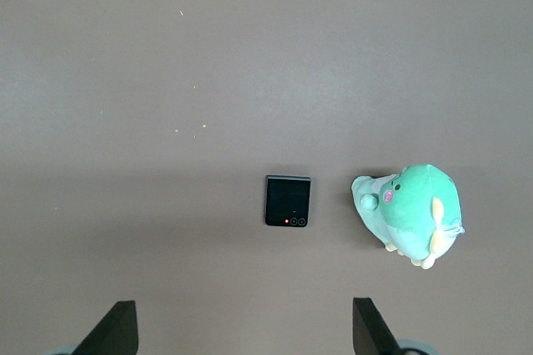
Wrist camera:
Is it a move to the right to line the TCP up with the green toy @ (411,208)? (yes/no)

Yes.

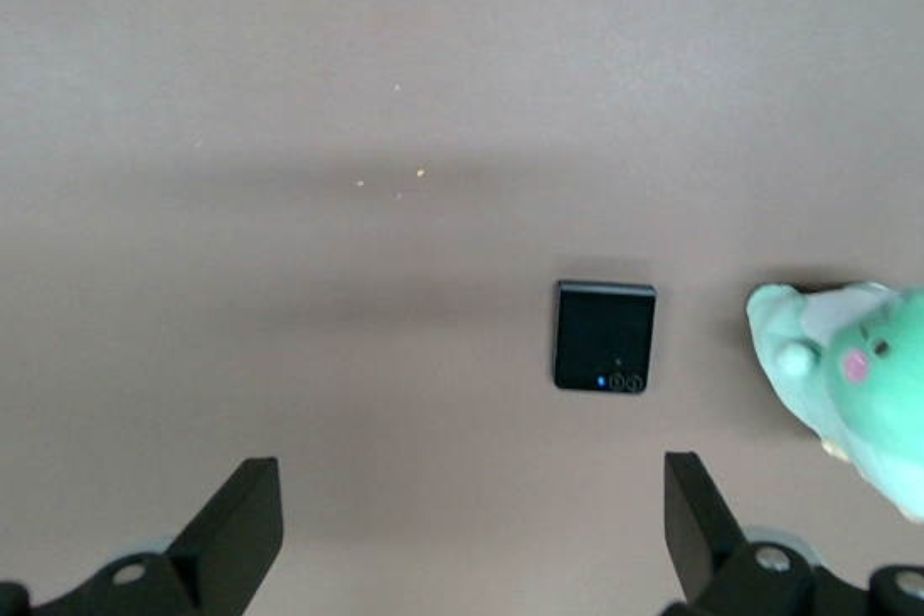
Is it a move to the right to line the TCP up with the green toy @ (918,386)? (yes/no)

Yes.

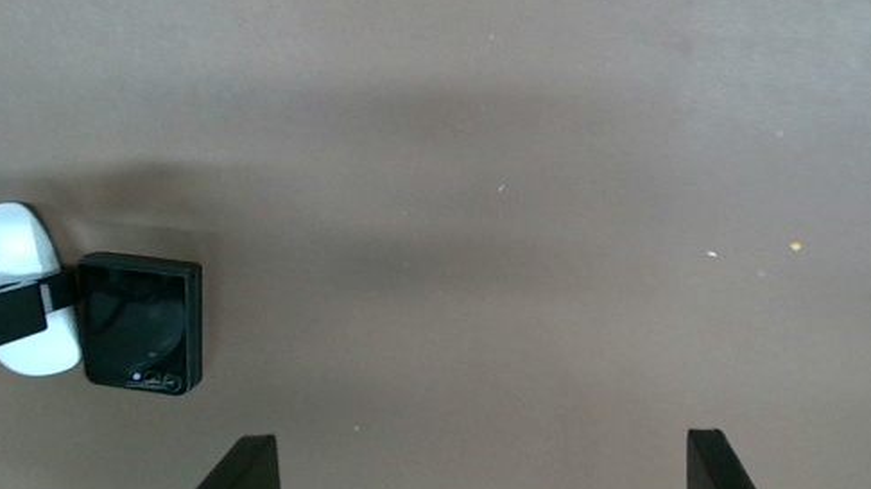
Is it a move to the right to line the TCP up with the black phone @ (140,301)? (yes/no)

No.

